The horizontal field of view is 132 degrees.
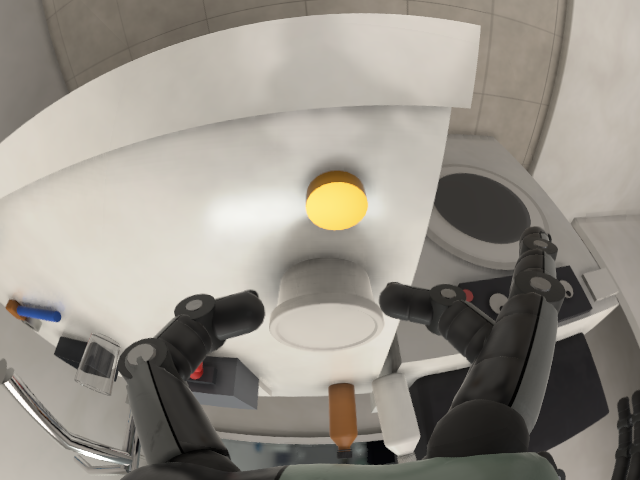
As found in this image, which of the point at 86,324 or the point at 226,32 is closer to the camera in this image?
the point at 226,32

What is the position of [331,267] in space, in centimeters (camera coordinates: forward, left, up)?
(20.0, -0.8, -2.0)

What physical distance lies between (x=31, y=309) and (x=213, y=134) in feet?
1.757

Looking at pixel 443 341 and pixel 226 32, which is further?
pixel 443 341

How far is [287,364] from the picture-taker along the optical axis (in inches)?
15.41

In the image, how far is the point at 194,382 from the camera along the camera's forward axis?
1.133 ft

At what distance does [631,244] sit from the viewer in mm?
1030

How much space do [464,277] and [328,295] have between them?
1.521 ft

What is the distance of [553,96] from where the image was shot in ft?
2.568

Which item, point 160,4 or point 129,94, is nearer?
point 129,94

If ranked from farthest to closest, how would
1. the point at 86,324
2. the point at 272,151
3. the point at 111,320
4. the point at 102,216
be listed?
1. the point at 86,324
2. the point at 111,320
3. the point at 102,216
4. the point at 272,151

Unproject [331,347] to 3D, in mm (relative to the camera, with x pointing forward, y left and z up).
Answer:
(232, -10, -95)

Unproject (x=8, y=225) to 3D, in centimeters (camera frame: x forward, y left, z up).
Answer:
(16.8, 35.2, 1.6)

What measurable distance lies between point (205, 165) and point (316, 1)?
34.18 inches

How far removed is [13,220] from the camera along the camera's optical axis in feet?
0.538

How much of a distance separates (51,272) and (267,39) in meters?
0.364

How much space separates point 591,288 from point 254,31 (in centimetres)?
79.7

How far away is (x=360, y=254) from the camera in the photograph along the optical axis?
0.680ft

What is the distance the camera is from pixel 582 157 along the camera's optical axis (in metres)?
0.945

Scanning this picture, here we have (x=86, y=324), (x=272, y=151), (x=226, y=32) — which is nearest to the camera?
(x=226, y=32)

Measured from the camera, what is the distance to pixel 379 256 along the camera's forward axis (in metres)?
0.210

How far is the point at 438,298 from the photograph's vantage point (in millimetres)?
102

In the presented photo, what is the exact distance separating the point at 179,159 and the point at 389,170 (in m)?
0.123
